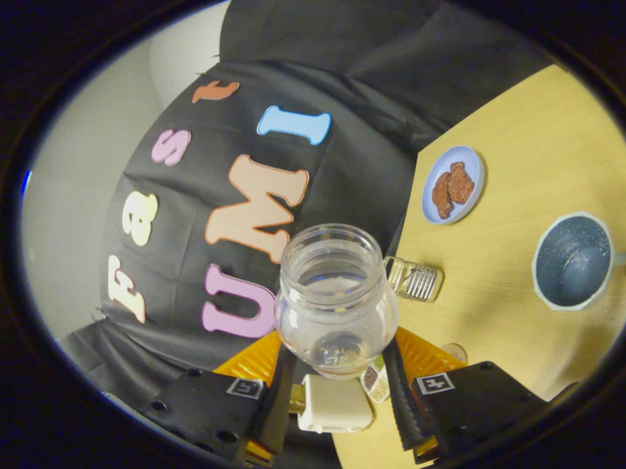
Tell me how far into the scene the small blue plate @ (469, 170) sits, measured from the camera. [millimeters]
333 mm
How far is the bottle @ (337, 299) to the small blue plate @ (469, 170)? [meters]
0.438 m
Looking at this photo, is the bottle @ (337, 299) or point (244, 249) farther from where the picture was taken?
point (244, 249)
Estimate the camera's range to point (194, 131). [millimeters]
760 mm
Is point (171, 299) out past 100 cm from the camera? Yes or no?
no
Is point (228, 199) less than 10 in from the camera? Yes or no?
no
